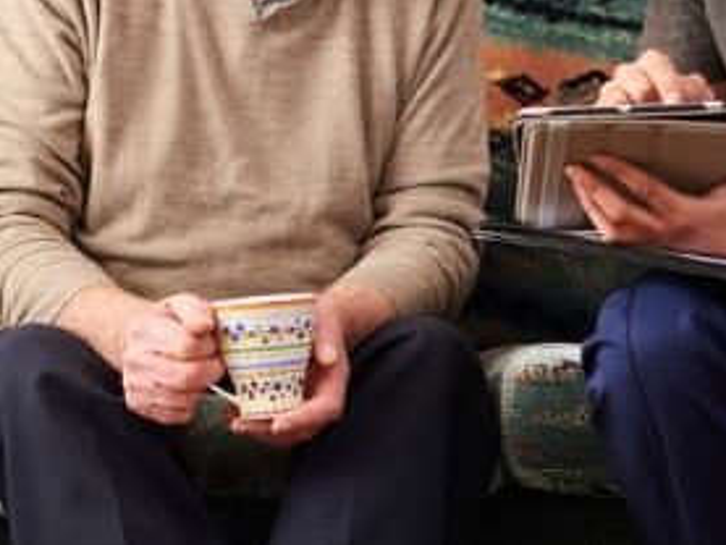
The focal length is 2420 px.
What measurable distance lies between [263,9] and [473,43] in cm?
21

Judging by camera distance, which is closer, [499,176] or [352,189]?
[352,189]

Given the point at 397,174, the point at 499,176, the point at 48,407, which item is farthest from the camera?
the point at 499,176

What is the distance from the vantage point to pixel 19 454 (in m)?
1.84

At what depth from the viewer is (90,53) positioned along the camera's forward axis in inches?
83.5

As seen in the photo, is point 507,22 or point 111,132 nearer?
point 111,132

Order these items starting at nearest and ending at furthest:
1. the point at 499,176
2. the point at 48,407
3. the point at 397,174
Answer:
1. the point at 48,407
2. the point at 397,174
3. the point at 499,176

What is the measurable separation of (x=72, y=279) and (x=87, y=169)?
7.6 inches

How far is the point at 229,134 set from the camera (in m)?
2.12

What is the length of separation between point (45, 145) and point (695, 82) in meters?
0.56

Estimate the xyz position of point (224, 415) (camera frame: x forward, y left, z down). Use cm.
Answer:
(205, 12, 12)

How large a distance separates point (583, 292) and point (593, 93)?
0.24 metres

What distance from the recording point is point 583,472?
6.95 ft

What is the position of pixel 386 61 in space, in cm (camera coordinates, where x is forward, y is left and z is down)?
(216, -2, -19)

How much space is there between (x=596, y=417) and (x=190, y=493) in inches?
13.6

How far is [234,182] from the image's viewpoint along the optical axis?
2.11 m

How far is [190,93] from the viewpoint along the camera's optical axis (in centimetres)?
212

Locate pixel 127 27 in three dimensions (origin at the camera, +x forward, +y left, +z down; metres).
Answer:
(2.13, 0.21, -0.22)

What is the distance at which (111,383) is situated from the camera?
1.90 meters

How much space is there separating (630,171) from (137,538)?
0.47 m

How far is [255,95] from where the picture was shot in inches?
84.0

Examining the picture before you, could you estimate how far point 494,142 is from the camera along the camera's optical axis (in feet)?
8.52
